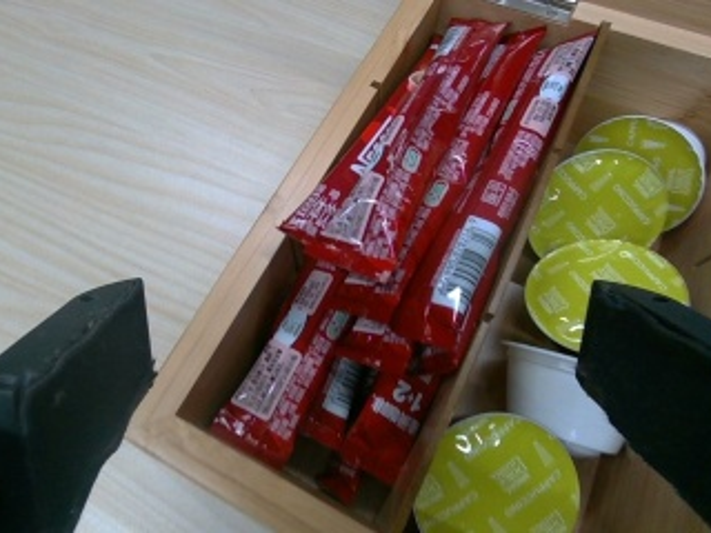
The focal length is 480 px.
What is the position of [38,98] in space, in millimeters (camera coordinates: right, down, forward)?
(-194, -103, 280)

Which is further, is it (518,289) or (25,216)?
(25,216)

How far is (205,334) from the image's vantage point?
0.145m

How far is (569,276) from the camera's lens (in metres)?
0.196

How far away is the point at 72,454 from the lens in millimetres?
63

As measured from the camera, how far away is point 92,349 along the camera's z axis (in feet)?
0.221

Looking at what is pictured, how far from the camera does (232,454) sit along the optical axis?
0.432 ft

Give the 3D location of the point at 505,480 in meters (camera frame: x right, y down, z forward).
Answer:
(0.047, 0.068, 0.157)

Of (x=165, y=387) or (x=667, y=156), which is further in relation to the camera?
(x=667, y=156)

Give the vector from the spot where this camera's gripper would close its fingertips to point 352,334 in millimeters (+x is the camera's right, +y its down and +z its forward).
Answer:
(-2, 18, 59)

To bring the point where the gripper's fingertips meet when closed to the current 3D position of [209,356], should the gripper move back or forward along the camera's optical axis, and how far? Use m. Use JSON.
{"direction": "forward", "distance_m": 0.030}

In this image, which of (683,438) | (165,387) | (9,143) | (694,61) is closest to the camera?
(683,438)

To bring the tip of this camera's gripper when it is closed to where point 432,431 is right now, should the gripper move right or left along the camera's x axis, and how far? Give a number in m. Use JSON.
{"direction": "right", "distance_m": 0.022}

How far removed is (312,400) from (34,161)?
0.724 feet

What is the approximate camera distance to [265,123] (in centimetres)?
27.4

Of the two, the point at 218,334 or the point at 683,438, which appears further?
the point at 218,334

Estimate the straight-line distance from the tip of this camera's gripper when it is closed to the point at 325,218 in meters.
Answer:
0.046

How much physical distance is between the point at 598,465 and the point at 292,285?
14.0 cm

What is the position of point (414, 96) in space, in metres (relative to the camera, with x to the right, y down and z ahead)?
(0.022, -0.065, 0.186)

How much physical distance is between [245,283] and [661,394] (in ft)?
0.368

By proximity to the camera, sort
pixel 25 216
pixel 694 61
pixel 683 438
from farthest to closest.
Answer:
1. pixel 25 216
2. pixel 694 61
3. pixel 683 438

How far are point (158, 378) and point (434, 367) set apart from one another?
0.087m

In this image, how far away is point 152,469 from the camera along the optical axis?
0.197m

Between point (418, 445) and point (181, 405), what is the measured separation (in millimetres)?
74

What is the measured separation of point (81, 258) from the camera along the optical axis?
23.6 centimetres

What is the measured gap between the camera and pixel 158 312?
0.225 meters

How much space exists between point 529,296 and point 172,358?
0.137 m
